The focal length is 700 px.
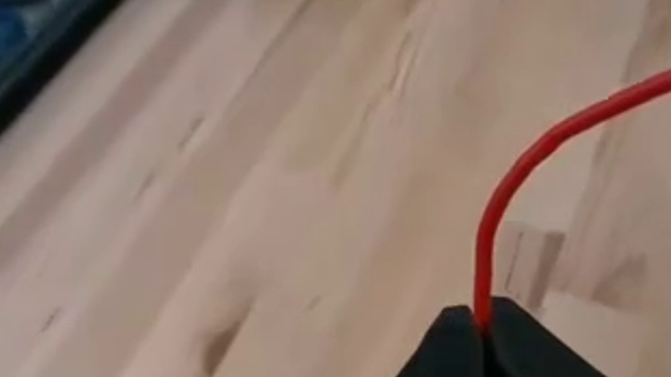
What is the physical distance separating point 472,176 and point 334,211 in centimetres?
7.5

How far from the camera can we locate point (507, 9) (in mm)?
438

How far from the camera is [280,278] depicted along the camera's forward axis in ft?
1.166

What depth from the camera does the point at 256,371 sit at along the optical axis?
327mm

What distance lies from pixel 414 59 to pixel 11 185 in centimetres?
25.5

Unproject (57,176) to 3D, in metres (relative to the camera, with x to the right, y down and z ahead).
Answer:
(-0.165, -0.007, 0.440)

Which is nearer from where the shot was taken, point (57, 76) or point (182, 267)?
point (182, 267)

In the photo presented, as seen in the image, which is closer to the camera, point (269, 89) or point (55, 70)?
point (269, 89)

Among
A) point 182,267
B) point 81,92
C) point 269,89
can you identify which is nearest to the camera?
point 182,267

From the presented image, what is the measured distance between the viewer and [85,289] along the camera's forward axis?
38.2 cm

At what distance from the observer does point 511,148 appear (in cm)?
37.1

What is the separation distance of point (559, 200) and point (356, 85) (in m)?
0.146

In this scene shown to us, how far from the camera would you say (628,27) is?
40.4 cm

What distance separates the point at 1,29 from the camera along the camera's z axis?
1933 mm

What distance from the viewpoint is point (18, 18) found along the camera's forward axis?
1.951m

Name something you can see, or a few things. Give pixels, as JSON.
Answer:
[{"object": "thin red cord", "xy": [659, 87]}]

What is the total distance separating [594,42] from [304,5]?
0.639 feet

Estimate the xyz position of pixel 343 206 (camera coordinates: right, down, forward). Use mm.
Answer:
(5, 10, 373)
